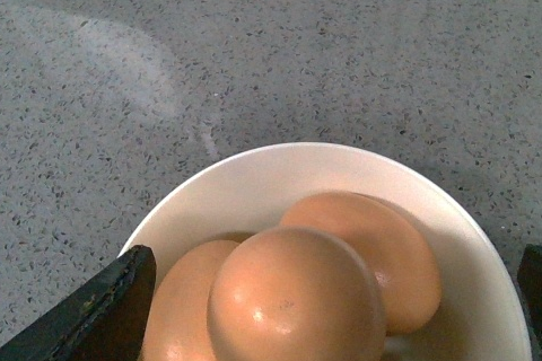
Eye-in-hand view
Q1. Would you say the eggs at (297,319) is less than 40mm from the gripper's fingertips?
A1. yes

